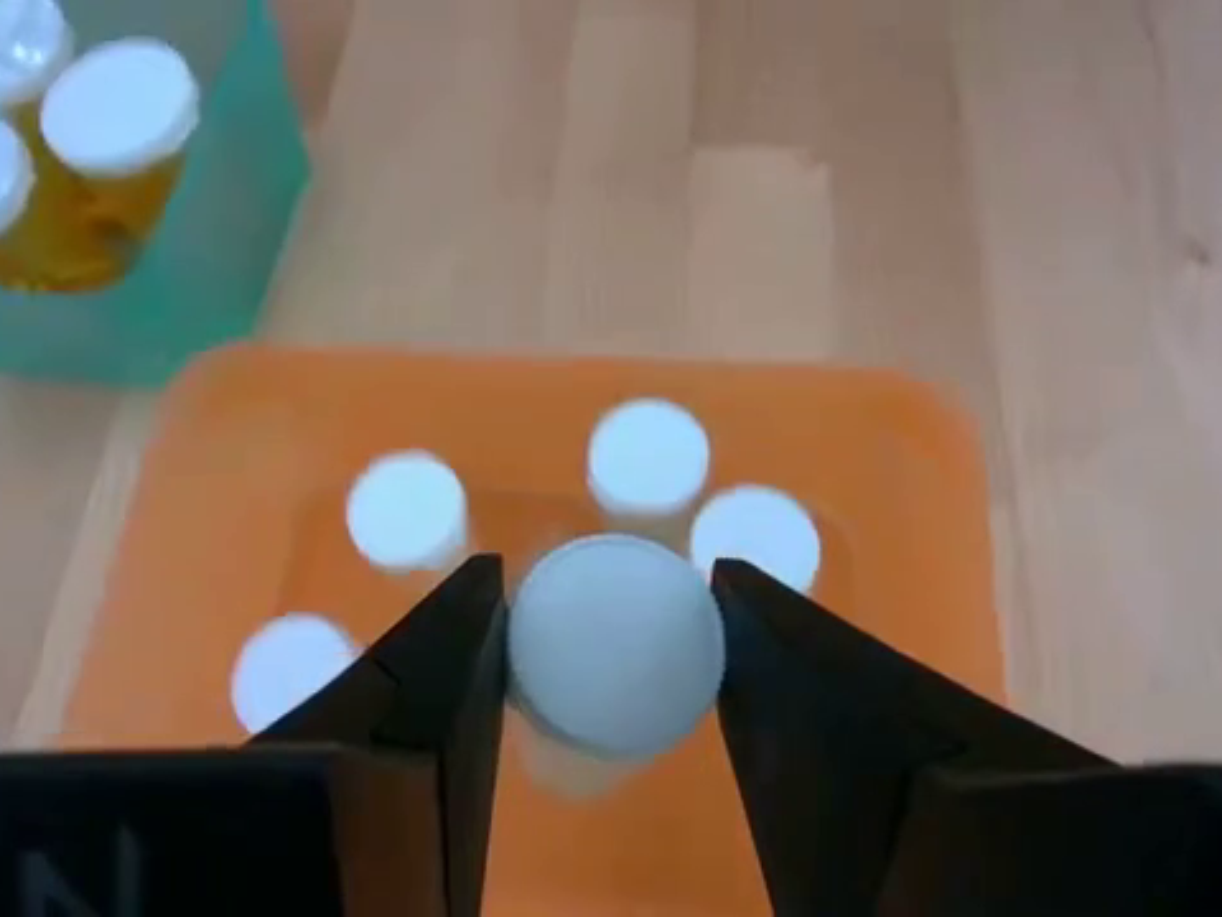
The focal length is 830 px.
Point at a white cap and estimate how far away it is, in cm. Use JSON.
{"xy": [120, 100], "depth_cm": 24.0}
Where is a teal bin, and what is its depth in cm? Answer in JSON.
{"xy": [120, 332], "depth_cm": 23.2}
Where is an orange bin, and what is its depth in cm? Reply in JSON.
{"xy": [281, 419], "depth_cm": 21.0}
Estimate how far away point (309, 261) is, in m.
0.296
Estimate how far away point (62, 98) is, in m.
0.241
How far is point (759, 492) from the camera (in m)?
0.177
